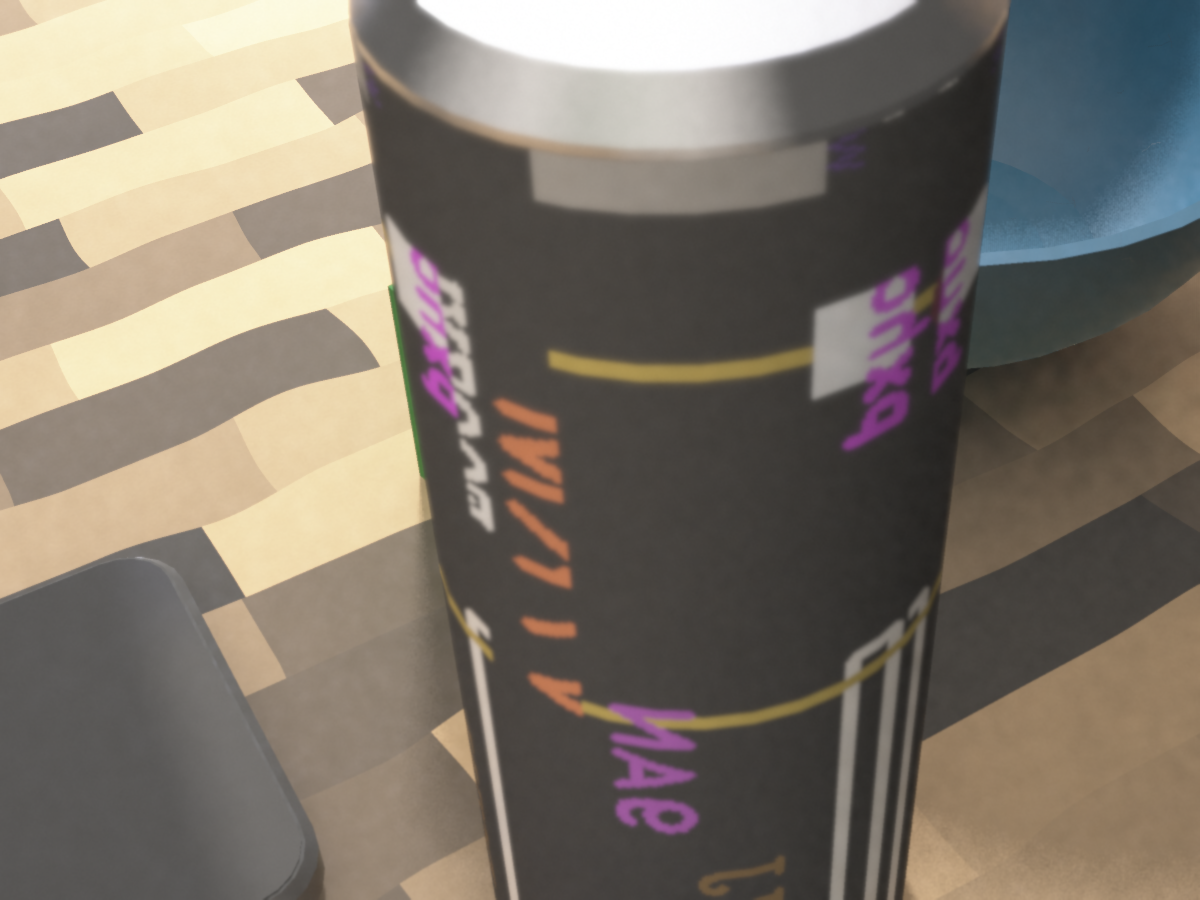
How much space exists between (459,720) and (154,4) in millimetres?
235

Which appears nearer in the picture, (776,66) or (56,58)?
(776,66)

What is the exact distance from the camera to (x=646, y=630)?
15.5 centimetres

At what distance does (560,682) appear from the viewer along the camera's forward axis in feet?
0.540

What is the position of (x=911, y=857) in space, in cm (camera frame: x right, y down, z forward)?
(4.1, 5.4, 22.9)

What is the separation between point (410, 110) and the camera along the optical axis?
129mm

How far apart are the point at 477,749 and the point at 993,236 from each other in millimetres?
172

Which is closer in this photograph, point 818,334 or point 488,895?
point 818,334

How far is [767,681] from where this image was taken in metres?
0.160

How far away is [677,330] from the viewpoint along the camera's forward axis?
0.430ft

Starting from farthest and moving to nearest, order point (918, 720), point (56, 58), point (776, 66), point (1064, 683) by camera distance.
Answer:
1. point (56, 58)
2. point (1064, 683)
3. point (918, 720)
4. point (776, 66)

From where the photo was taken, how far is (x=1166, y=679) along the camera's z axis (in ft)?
0.814

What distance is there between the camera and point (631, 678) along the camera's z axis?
0.160 m

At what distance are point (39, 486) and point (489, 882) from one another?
4.43 inches

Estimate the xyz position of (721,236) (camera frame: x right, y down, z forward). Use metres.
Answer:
(0.009, -0.015, 0.125)

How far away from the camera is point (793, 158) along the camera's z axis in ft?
0.400

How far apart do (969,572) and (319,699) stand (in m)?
0.100

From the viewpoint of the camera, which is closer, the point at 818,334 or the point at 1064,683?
the point at 818,334

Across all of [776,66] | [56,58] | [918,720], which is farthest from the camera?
[56,58]

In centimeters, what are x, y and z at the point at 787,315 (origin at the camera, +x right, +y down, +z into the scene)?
(1.4, -1.0, 13.1)

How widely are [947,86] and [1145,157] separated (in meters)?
0.208

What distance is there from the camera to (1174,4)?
1.037ft

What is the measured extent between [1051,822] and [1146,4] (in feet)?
0.541
